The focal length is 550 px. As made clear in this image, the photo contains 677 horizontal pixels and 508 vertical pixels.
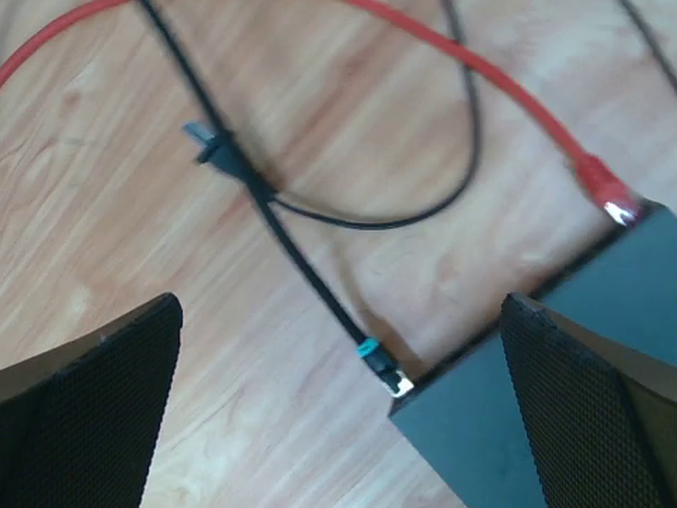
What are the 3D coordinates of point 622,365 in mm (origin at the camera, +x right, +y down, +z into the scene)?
(49, 19, 93)

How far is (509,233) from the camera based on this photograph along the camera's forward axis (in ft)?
0.856

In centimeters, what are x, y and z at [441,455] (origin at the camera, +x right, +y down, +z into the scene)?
(5.0, 9.7, 26.4)

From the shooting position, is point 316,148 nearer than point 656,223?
No

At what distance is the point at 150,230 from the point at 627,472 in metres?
0.269

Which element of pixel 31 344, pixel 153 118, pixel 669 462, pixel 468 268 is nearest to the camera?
pixel 669 462

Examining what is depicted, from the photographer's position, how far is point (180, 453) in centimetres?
32.8

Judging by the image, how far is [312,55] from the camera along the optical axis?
10.43 inches

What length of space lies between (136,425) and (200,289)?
0.189 meters

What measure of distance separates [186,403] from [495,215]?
204 millimetres

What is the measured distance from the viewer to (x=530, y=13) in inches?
9.43

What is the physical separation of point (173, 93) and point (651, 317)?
0.832ft

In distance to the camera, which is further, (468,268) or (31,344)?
(31,344)

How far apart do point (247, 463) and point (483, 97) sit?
23.9 cm

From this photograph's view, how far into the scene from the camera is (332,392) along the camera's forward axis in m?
0.298

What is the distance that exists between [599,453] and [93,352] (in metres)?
0.092

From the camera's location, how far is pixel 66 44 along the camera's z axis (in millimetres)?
292

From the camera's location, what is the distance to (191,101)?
0.283m

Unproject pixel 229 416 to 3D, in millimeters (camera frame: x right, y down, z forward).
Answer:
(-62, 93, 315)

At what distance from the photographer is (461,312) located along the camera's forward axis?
274 mm

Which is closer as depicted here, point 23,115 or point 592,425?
point 592,425

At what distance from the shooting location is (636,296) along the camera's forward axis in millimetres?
230

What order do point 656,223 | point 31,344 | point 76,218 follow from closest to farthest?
1. point 656,223
2. point 76,218
3. point 31,344
